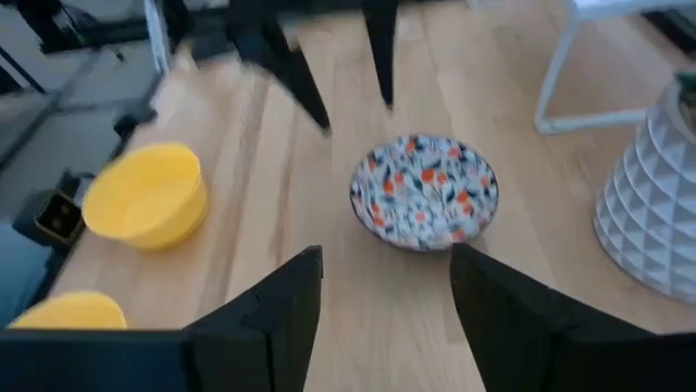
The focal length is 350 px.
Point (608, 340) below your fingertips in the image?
yes
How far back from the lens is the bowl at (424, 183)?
12.8 inches
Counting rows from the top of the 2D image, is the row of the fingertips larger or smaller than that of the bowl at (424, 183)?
larger
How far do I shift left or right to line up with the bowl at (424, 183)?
right by 2.3 inches
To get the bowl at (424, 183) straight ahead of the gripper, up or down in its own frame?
down
